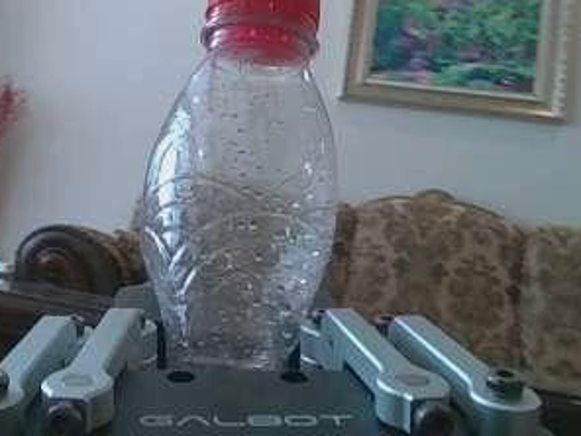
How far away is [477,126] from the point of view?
294.7cm

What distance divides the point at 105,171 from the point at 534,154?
1.618 meters

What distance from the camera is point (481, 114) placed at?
9.674ft

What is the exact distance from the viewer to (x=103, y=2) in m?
3.115

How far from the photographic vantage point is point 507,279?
257.6 centimetres

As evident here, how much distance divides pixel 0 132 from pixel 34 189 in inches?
10.66

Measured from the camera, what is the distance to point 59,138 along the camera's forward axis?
3.050 metres

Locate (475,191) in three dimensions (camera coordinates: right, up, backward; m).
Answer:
(0.660, 0.104, -2.916)

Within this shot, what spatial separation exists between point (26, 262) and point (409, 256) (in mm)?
1224

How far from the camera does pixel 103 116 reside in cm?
305.1

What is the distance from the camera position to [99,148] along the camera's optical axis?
303.5 centimetres

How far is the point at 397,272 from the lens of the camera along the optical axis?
101.46 inches

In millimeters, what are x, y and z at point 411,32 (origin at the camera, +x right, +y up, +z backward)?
(459, 718, -2998)

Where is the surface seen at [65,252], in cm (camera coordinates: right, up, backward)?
(-60.6, -9.4, -203.9)

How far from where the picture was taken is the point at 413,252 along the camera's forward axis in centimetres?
259.6
